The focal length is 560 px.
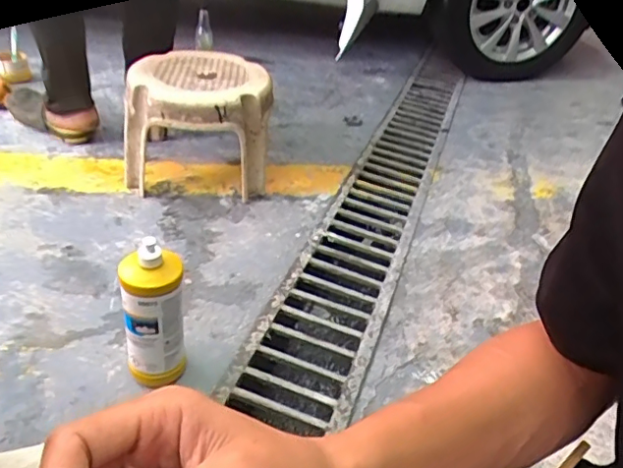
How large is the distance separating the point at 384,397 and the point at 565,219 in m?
0.69

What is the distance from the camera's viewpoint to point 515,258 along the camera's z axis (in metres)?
1.16

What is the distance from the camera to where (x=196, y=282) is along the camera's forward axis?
3.301 feet

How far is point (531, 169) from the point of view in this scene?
1.47m

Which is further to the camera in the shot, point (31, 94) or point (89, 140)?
point (31, 94)

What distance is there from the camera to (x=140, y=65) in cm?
114.5

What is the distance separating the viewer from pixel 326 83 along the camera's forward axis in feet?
5.79

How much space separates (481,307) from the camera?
1.04 m

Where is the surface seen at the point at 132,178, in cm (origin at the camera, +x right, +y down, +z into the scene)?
(-38.8, -12.0, 120.3)

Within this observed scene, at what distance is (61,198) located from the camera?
1.19 metres

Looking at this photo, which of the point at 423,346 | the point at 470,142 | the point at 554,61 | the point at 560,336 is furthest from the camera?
the point at 554,61

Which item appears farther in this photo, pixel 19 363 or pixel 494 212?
pixel 494 212

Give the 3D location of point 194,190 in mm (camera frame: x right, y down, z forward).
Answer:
(-267, -99, 1263)

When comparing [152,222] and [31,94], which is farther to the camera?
[31,94]

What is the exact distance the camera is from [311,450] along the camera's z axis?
0.27 meters

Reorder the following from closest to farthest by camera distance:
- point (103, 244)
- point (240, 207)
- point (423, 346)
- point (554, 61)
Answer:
point (423, 346) < point (103, 244) < point (240, 207) < point (554, 61)

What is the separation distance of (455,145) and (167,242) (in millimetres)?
861

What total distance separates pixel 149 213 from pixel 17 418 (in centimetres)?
49.2

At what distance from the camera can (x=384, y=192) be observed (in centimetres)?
133.2

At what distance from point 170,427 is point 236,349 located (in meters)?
0.67

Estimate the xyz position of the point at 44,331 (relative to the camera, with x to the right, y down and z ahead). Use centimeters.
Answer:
(-42.3, 15.5, 88.2)

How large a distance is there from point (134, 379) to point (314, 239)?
0.46 meters

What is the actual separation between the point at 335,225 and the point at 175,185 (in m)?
0.37
